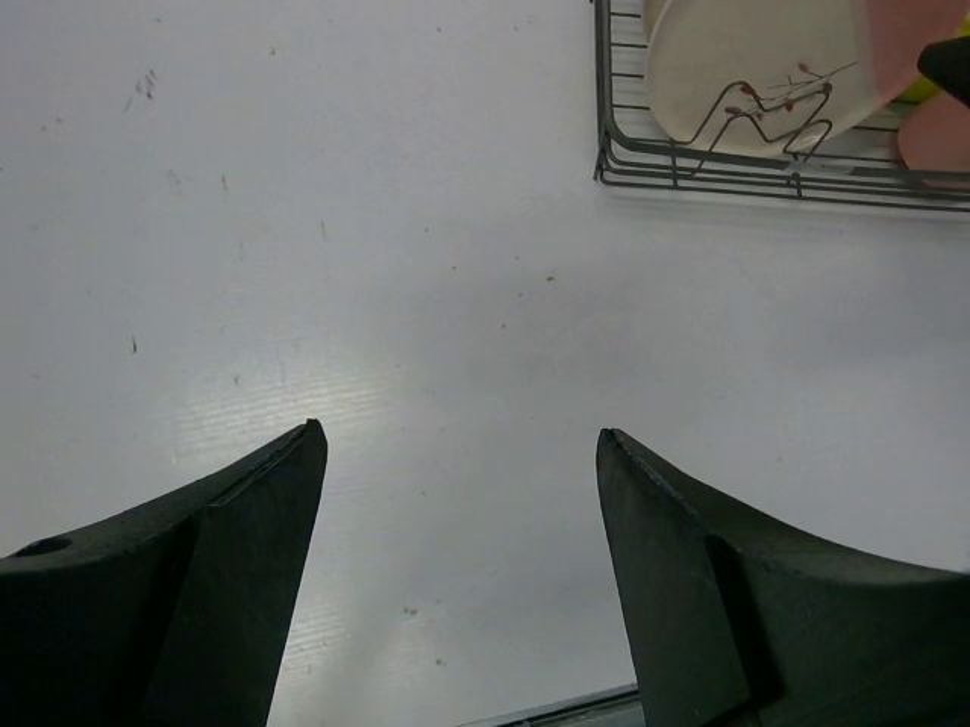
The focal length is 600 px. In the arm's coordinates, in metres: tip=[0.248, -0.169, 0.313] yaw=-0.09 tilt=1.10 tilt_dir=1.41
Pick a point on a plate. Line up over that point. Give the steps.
Plate: pixel (793, 68)
Spot straight below the gripper: (419, 474)
Offset right in the picture ~ 0.260 m
Offset up in the picture ~ 0.297 m
Picture right, in the arm's axes = (cos(yaw), sin(yaw)) = (cos(-0.09), sin(-0.09)) = (0.996, -0.090)
Picture up, in the arm's axes = (-sin(yaw), cos(yaw)) = (0.090, 0.996)
Move = offset right * picture right + offset up * picture up = 0.260 * (0.996, -0.090) + 0.297 * (0.090, 0.996) = (0.286, 0.272) m
Goal = tip + move = (0.248, -0.169) + (0.286, 0.272) = (0.534, 0.103) m
Length of the move = sqrt(0.286**2 + 0.272**2) = 0.395 m
Lined up already (within 0.02 m)? 0.395 >= 0.02, so no
